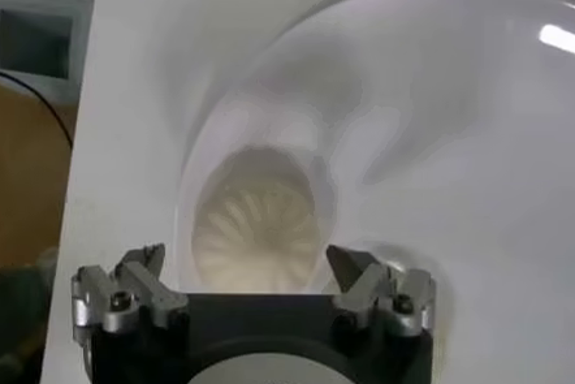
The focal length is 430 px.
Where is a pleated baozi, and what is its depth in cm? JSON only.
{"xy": [255, 223], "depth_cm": 23.2}
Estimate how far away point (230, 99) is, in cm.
25.9
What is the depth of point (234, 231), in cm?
23.3
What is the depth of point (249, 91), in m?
0.26
